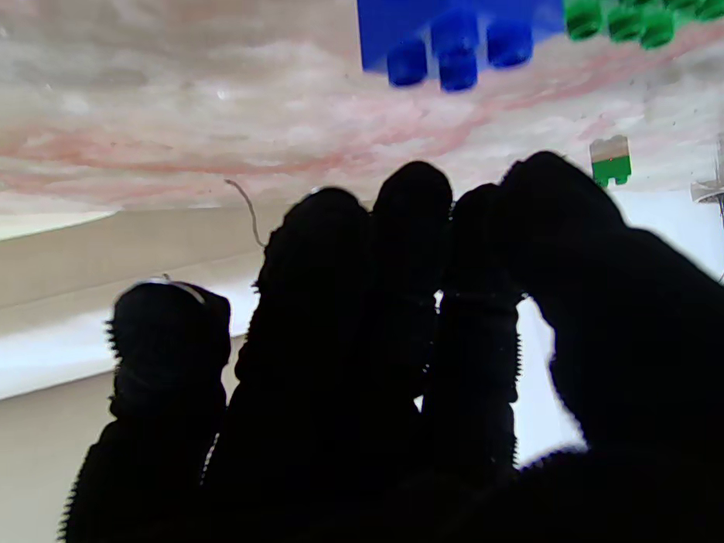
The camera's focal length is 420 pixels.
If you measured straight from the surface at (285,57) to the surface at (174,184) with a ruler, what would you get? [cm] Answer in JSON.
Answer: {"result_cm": 20.3}
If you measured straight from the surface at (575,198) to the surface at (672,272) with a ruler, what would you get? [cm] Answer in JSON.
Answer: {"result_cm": 2.3}
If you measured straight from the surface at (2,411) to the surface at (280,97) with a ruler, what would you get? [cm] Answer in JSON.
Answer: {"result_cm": 35.0}
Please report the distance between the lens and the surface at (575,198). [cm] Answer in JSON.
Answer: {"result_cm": 8.0}
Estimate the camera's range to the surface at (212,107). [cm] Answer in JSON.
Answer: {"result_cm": 20.3}
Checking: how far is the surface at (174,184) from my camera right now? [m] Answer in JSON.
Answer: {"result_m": 0.331}
